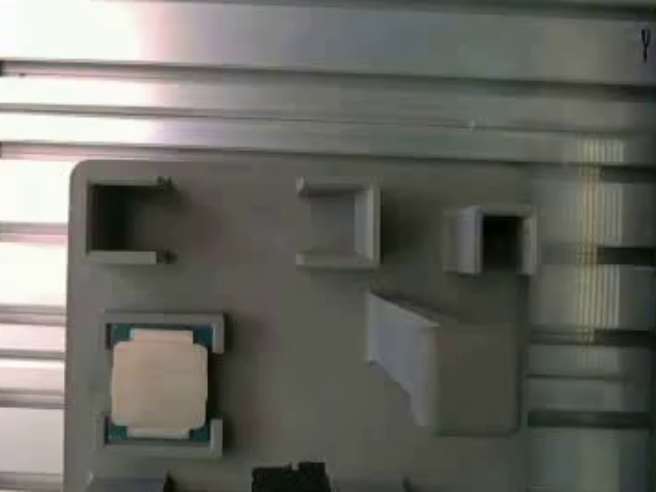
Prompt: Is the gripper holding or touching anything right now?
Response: No, I can't see a gripper holding or touching anything in this view.

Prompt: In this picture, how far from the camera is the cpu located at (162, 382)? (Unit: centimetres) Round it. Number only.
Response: 33

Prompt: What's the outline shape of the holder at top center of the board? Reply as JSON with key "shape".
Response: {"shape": "U-shaped"}

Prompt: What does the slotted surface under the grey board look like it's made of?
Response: It looks like metal, probably aluminium.

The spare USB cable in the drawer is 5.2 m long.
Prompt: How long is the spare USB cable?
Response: The spare USB cable is 5.2 m long.

